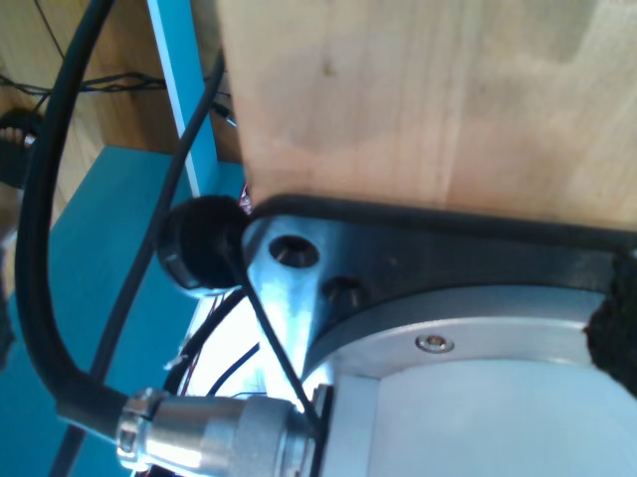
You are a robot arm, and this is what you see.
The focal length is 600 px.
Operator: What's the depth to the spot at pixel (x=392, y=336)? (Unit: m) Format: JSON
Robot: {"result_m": 0.138}
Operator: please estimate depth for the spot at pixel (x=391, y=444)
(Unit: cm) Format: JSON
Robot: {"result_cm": 13.2}
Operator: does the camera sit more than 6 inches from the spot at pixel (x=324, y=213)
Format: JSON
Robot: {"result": false}
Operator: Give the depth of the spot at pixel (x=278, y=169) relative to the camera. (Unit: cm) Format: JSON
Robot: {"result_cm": 12.6}
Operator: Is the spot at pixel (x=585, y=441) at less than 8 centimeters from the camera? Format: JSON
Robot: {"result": false}
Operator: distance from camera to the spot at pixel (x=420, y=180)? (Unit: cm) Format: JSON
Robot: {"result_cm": 12.1}
